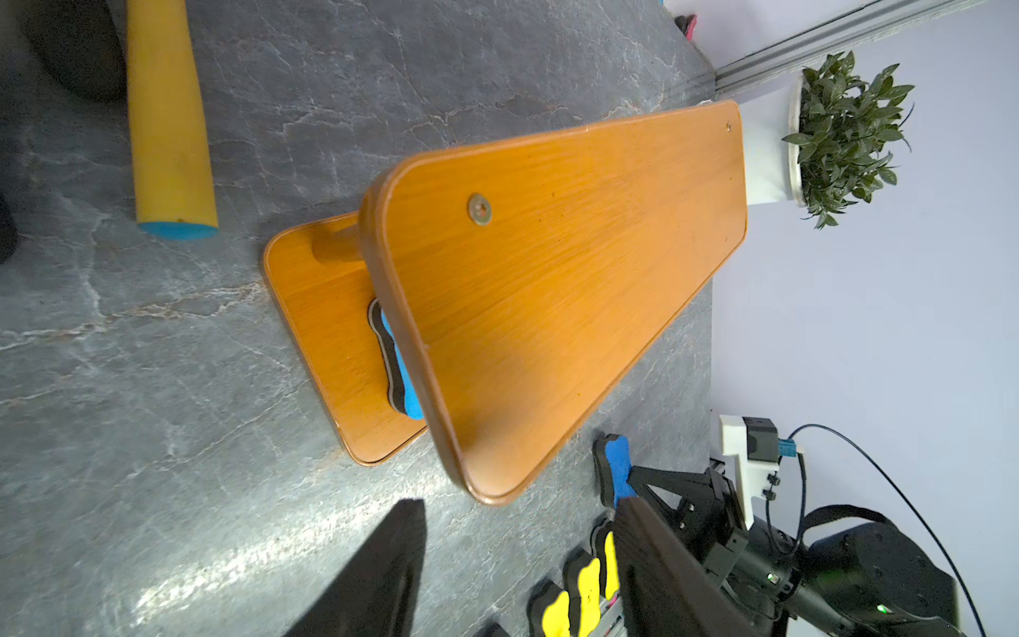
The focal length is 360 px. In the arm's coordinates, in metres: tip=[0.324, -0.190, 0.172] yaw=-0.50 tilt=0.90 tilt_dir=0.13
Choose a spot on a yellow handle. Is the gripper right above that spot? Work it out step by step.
Yellow handle: at (175, 200)
Where the gripper would land: (489, 503)
Gap right in the picture ≈ -0.062 m
Gap up in the picture ≈ 0.094 m
Picture right, in the arm's axes = (cos(yaw), sin(yaw)) = (cos(-0.50), sin(-0.50)) = (0.878, -0.479)
Picture up, in the arm's axes = (-sin(yaw), cos(yaw)) = (0.479, 0.878)
Move = gap right · picture right + gap up · picture up = -0.062 · (0.878, -0.479) + 0.094 · (0.479, 0.878) = (-0.009, 0.112) m
Target = tip + move = (0.324, -0.190) + (-0.009, 0.112) = (0.315, -0.078) m
Length of the move = √((-0.009)² + 0.112²) = 0.112 m
Lined up (within 0.02 m)? 0.112 ≥ 0.02, so no
